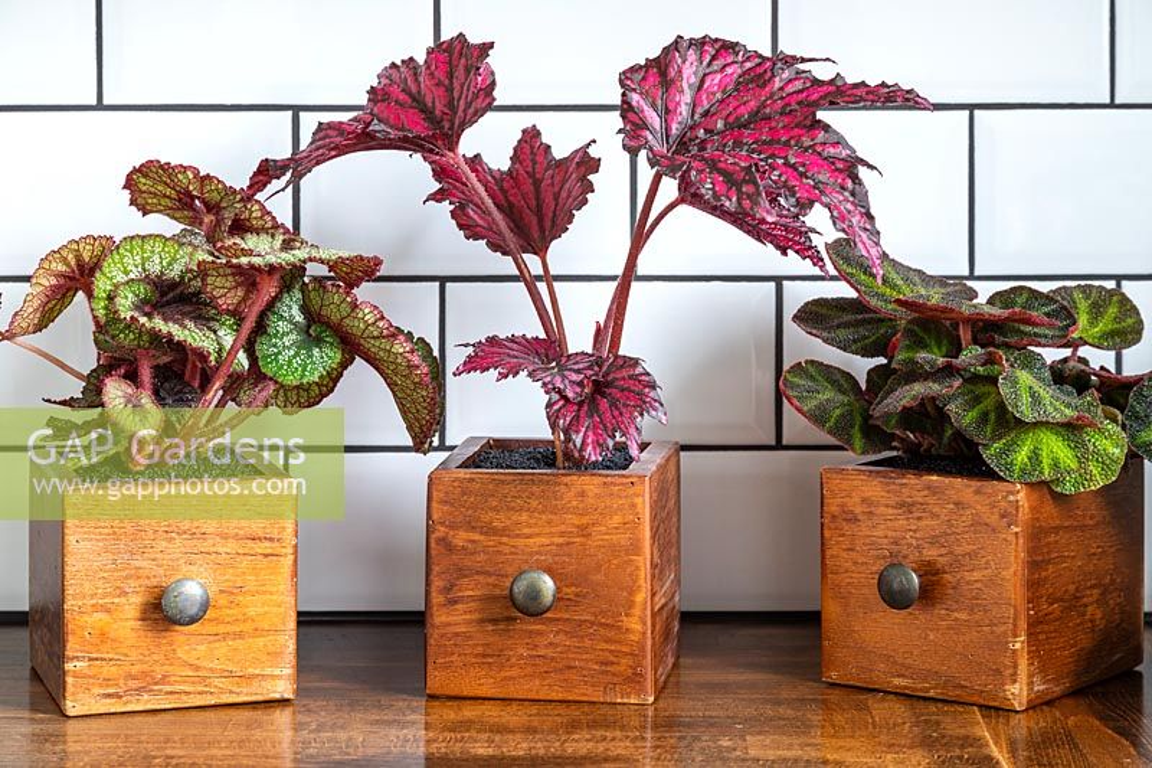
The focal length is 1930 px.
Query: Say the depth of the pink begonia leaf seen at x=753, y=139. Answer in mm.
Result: 966 millimeters
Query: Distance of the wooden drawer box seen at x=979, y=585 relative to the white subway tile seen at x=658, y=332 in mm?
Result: 297 millimeters
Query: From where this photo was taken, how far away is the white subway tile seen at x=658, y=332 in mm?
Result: 1226 millimeters
